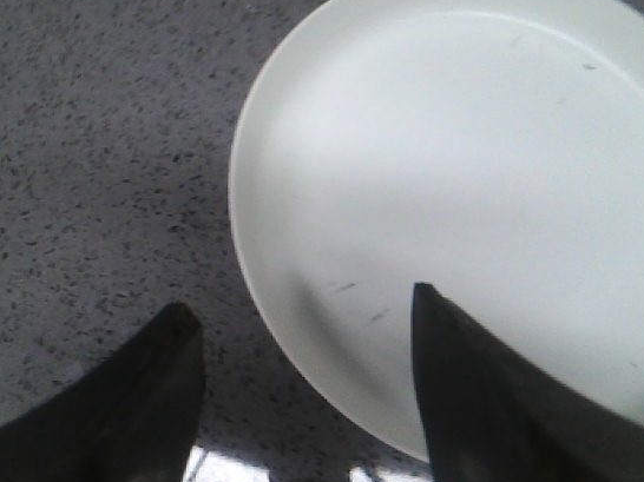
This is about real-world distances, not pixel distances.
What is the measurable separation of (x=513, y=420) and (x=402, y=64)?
7.20 inches

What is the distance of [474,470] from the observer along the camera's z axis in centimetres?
9.2

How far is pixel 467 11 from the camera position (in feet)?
0.778

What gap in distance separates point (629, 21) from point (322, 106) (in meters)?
0.123

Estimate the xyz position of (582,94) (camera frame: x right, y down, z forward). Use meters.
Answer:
(0.104, -0.059, 0.234)

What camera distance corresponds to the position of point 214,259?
0.217m

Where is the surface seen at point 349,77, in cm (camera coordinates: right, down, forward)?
(1.1, -6.6, 23.1)

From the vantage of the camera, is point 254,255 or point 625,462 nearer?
point 625,462

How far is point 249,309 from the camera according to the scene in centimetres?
21.3

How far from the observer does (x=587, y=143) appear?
230mm

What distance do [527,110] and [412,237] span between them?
0.234 ft

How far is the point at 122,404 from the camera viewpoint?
0.079 meters

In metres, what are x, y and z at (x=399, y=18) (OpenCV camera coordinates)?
(0.032, -0.092, 0.235)

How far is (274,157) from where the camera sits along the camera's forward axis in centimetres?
21.9

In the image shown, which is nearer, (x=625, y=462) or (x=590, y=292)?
(x=625, y=462)

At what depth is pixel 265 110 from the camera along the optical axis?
21.5 cm

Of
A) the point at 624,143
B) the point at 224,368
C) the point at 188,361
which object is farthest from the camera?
the point at 624,143

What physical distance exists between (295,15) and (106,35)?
3.14 inches

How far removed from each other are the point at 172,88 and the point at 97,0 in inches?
2.14

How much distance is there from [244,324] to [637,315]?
14.1 centimetres

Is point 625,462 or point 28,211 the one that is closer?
point 625,462

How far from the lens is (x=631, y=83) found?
0.231 m

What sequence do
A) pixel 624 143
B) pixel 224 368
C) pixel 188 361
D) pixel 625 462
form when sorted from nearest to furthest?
1. pixel 625 462
2. pixel 188 361
3. pixel 224 368
4. pixel 624 143
